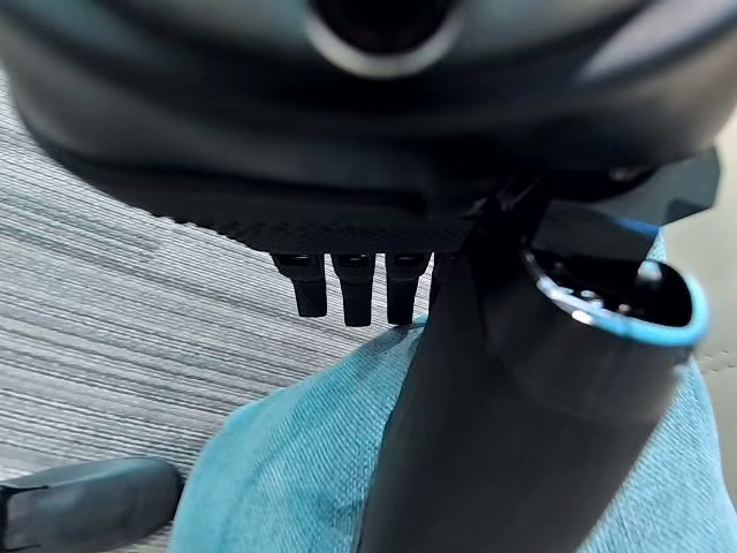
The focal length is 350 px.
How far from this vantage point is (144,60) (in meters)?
0.045

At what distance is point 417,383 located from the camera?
0.084 m

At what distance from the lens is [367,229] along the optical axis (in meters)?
0.078

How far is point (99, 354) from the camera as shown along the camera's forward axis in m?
0.424

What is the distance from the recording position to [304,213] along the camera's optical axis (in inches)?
2.78

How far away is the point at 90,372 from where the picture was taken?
1.362 feet

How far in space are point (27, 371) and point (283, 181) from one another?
520mm

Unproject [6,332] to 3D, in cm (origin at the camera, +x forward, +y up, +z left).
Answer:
(39.0, -4.8, 42.9)

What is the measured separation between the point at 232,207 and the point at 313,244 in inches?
0.93

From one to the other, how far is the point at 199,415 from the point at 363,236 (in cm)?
45.6

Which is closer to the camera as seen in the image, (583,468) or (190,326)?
(583,468)

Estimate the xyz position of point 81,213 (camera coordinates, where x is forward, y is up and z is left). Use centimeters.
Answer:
(46.1, 10.1, 40.1)

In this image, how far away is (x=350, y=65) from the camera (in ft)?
0.151

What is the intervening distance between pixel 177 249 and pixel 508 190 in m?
0.533

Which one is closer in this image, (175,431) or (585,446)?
(585,446)

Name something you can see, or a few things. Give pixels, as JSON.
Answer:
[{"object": "blue fabric", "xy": [299, 485]}]

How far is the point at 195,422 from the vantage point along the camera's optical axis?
1.429 ft
